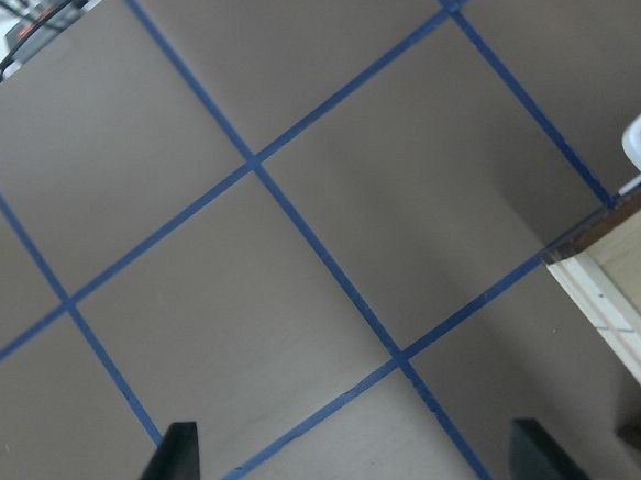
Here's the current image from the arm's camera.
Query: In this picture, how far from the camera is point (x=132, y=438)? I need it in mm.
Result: 505 mm
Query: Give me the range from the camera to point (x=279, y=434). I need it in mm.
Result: 490 mm
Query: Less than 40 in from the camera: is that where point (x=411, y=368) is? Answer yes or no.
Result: yes
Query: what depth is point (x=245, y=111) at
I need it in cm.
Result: 51.3 cm
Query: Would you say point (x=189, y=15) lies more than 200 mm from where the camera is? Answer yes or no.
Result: yes
